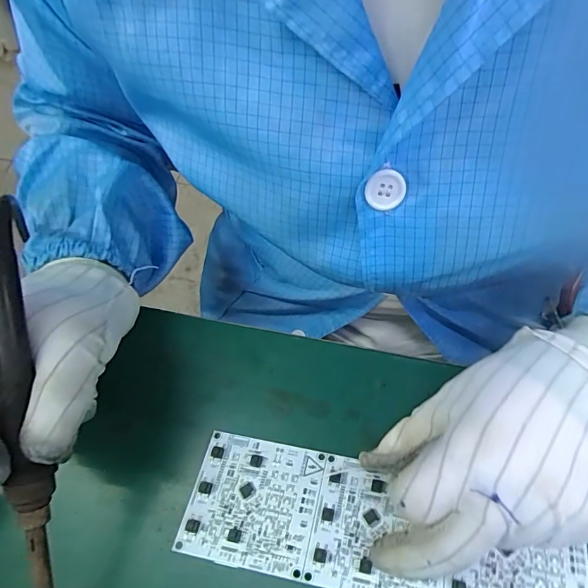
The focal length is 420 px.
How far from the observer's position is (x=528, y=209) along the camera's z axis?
0.191 m

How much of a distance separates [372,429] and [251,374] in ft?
0.277

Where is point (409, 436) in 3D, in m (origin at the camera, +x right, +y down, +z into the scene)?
(0.062, 0.077, 0.213)

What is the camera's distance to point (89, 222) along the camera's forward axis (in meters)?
0.280

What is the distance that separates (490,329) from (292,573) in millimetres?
239

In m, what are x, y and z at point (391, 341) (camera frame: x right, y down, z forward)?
(0.086, 0.043, 0.357)

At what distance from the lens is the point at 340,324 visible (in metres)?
0.352

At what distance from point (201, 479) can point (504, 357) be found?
0.590 ft

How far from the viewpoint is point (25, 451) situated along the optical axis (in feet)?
0.604

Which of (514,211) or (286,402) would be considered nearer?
(514,211)

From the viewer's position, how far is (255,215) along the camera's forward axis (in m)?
0.249

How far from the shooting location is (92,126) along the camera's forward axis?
0.331 metres

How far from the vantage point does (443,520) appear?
0.550ft

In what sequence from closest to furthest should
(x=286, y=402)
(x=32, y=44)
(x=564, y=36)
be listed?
(x=564, y=36) < (x=286, y=402) < (x=32, y=44)

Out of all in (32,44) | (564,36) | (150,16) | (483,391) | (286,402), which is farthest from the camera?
(32,44)

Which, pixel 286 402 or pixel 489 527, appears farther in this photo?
pixel 286 402

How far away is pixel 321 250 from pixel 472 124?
0.332ft

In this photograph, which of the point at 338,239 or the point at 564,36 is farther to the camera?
the point at 338,239

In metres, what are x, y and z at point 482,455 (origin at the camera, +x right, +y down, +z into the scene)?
(0.078, 0.067, 0.162)

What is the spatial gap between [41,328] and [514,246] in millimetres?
234

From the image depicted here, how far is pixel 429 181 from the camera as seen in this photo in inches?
7.87

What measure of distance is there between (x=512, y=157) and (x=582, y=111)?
0.098 ft

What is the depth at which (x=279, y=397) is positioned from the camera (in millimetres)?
257
